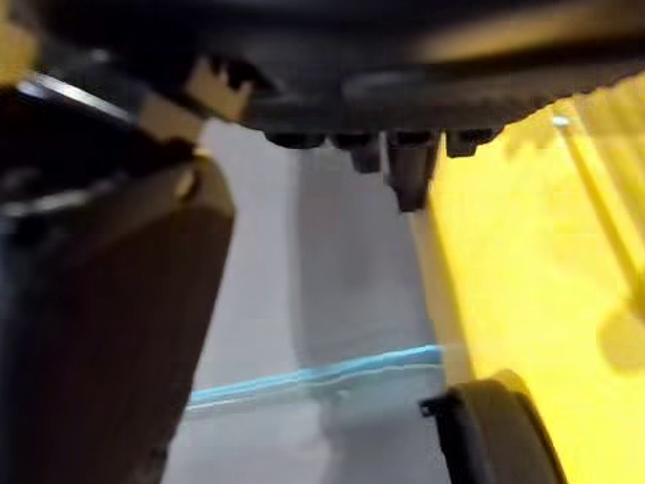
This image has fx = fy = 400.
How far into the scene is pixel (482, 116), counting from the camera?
About 0.069 m from the camera.
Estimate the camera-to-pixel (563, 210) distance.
I'd say 0.193 m.
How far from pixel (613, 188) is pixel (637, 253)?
Looks like 0.029 m.
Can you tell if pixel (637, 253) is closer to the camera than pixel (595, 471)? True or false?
True.
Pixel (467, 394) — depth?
It's about 0.245 m away.
